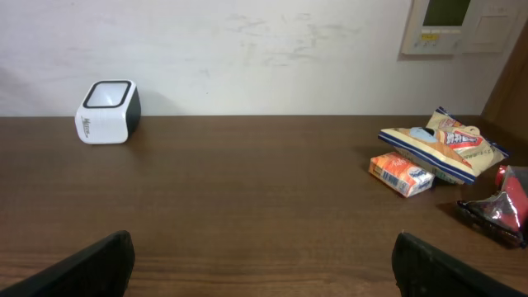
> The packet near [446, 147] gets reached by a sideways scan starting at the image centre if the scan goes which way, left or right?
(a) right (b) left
a
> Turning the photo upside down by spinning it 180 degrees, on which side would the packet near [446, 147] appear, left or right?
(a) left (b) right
a
